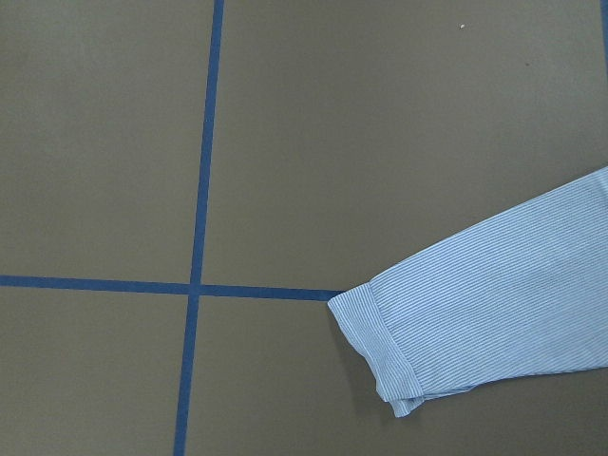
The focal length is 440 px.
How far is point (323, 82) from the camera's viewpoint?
0.44 metres

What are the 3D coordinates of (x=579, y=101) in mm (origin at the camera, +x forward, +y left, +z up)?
(434, -271, 128)

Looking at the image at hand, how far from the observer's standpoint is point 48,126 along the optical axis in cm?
42.9

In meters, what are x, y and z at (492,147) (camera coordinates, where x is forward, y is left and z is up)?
(0.426, -0.181, 0.080)

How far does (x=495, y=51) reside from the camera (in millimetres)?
442

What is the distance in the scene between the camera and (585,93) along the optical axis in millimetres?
436

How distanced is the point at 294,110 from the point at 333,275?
0.17 m

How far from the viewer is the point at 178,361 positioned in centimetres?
39.6

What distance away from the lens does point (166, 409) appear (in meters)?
0.39

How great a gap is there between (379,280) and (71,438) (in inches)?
12.02

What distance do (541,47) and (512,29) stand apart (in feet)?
0.11

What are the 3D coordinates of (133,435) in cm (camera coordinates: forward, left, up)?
(38.6, 15.0, -17.9)

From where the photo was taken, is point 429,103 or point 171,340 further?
point 429,103

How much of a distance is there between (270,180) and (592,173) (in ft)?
1.01

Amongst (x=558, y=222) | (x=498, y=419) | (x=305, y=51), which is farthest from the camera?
(x=305, y=51)

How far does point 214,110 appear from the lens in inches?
17.02

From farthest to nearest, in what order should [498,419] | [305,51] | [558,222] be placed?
[305,51] → [558,222] → [498,419]

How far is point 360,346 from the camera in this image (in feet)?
1.27

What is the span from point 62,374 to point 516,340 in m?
0.41

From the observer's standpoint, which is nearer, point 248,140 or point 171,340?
point 171,340

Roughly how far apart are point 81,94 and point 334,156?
0.843 ft

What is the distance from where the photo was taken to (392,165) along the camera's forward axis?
1.388 ft

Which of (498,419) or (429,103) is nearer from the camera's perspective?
(498,419)
